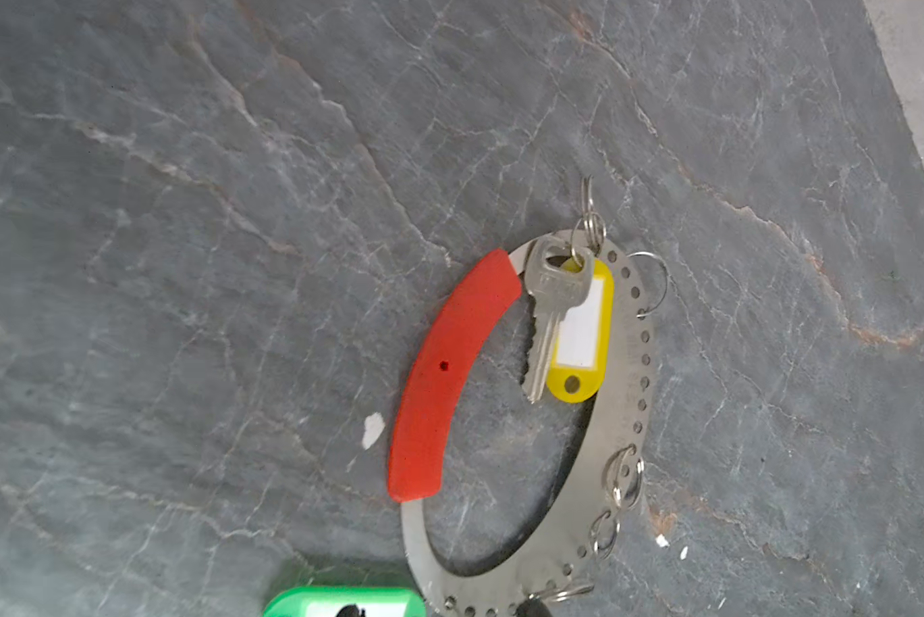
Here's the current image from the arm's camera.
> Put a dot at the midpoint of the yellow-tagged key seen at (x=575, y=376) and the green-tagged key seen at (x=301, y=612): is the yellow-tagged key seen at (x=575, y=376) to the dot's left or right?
right
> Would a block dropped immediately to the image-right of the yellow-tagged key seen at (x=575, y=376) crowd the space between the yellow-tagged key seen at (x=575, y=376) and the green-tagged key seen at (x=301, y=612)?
no
